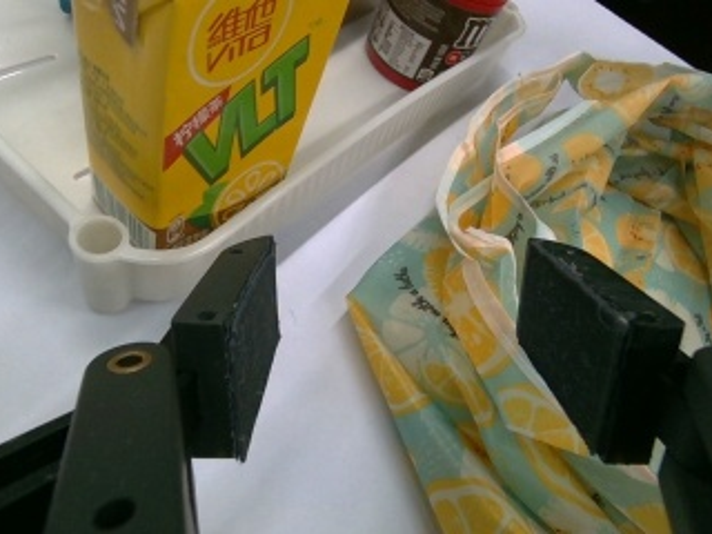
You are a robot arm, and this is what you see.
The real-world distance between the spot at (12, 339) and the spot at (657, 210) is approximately 35.6 cm.
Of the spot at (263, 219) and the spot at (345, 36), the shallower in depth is the spot at (263, 219).
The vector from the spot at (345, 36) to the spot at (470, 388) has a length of 24.3 cm.
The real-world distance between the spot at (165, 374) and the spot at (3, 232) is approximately 15.0 cm.
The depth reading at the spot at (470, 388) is 15.8 cm.
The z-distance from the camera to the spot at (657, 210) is 31.8 cm.
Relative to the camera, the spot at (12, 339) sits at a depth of 15.6 cm.
